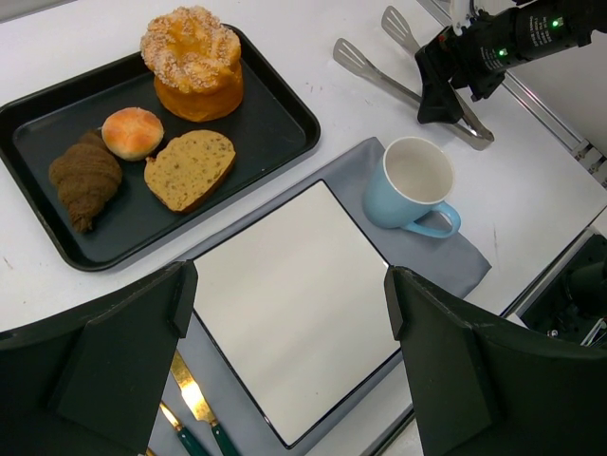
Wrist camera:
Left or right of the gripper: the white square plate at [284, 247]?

left

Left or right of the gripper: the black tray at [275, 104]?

left

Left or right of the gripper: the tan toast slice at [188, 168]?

left

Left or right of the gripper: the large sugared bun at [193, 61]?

left

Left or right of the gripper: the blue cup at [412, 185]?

right

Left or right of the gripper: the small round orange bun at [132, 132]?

left

